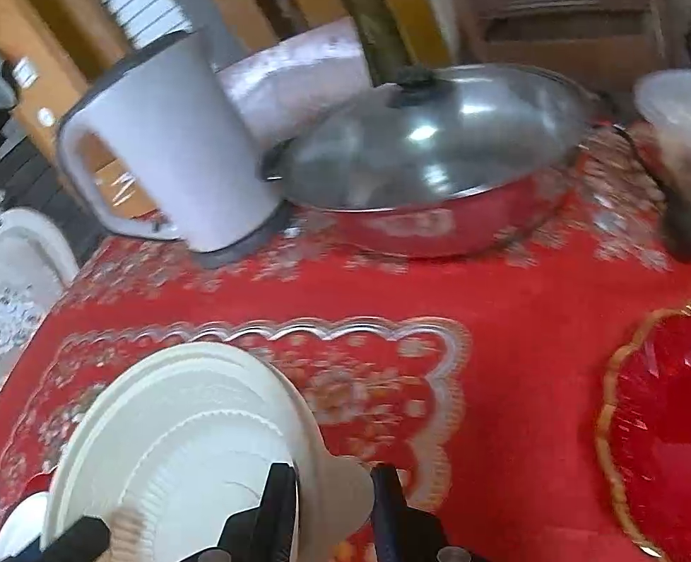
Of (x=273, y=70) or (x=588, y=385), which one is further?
(x=273, y=70)

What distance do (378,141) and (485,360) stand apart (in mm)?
255

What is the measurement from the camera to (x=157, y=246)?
0.62 meters

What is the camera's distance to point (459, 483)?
21.0 centimetres

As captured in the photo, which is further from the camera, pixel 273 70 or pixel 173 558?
pixel 273 70

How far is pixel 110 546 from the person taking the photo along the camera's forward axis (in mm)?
152

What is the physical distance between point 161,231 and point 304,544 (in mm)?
447

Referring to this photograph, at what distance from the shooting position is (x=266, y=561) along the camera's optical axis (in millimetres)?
74

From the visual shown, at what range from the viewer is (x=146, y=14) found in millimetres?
864

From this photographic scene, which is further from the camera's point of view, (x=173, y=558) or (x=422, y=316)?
(x=422, y=316)

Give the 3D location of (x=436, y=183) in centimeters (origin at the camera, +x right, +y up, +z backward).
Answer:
(8.9, 9.8, -41.8)

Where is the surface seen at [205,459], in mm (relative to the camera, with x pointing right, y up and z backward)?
(-63, -79, -176)

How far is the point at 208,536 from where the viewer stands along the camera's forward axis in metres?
0.16

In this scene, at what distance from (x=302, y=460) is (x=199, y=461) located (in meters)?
0.09

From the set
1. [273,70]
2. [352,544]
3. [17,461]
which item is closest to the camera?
[352,544]

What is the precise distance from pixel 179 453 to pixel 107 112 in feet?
1.11

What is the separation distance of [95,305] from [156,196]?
0.25 meters

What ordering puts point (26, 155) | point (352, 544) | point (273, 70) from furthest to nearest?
point (26, 155) > point (273, 70) > point (352, 544)

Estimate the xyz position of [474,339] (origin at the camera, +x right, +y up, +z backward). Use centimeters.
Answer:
(8.5, -3.6, -27.5)

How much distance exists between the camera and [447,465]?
0.22 metres

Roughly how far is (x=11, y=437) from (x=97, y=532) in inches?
18.71

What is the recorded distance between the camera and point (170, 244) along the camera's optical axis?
594 millimetres

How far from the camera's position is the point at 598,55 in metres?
0.63
